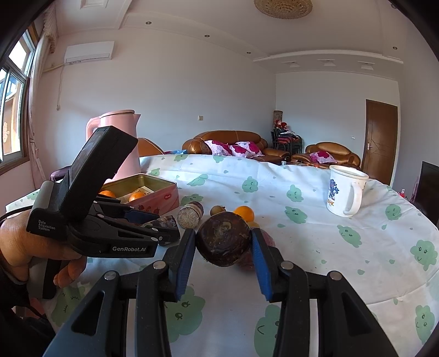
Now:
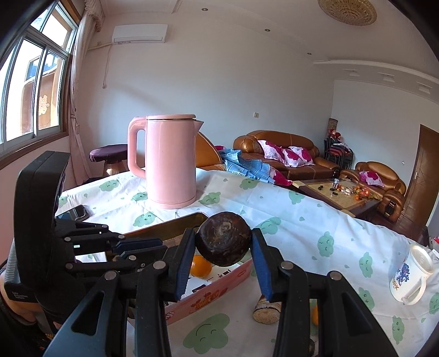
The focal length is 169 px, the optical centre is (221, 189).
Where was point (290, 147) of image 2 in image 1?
[237, 143]
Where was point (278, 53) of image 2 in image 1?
[218, 57]
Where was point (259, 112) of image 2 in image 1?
[203, 115]
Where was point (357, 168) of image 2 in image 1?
[307, 151]
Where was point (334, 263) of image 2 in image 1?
[259, 195]
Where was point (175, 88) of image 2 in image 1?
[122, 103]
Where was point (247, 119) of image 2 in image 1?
[192, 122]
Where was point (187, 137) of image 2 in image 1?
[129, 126]
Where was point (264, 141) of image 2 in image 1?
[210, 141]
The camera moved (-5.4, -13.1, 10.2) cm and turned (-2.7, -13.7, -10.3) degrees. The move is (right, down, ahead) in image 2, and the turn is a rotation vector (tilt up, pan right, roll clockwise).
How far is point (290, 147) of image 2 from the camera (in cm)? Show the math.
Same point in image 1: (237, 143)
Lens distortion: too large to triangulate
Depth ~ 277.9 cm
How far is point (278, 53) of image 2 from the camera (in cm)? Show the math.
Same point in image 1: (218, 57)
Lens distortion: too large to triangulate
Depth ~ 236.4 cm
